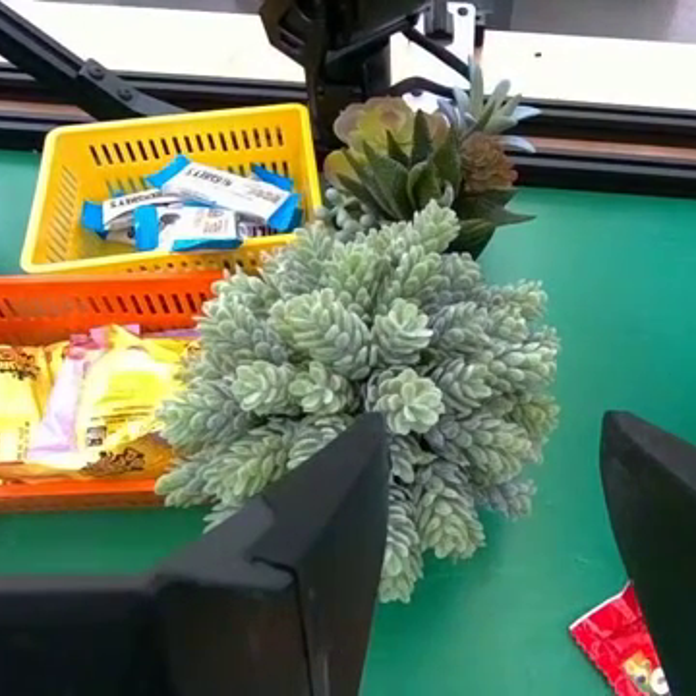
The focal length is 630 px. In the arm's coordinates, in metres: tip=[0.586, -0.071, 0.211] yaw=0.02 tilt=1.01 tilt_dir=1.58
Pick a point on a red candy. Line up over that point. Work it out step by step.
Red candy: pixel (627, 648)
Where the gripper would land: (440, 671)
Offset right in the picture ≈ 0.081 m
Offset up in the picture ≈ 0.008 m
Picture right, in the arm's axes = (cos(yaw), sin(yaw)) = (cos(0.02), sin(0.02)) = (1.000, 0.020)
Picture up, in the arm's axes = (-sin(yaw), cos(yaw)) = (-0.020, 1.000)
Move = offset right · picture right + offset up · picture up = 0.081 · (1.000, 0.020) + 0.008 · (-0.020, 1.000) = (0.081, 0.010) m
Goal = tip + move = (0.586, -0.071) + (0.081, 0.010) = (0.667, -0.061) m
Length of the move = √(0.081² + 0.010²) = 0.082 m
Lined up to begin with (within 0.02 m)? 0.082 ≥ 0.02, so no
